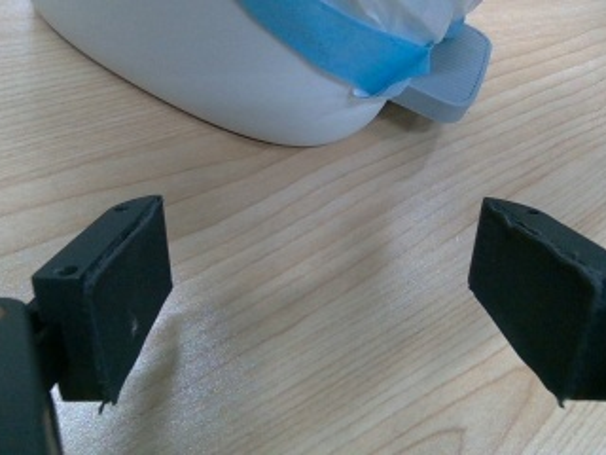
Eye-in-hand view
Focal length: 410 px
From the lens, the point at (235, 264) is about 0.141 meters away.
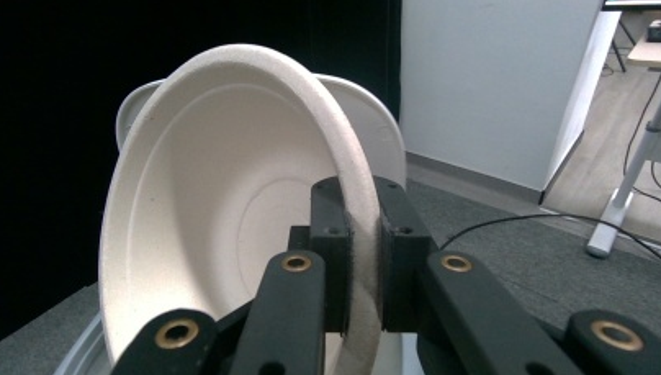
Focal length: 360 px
From the lens, the point at (568, 144) is about 1.740 meters away.
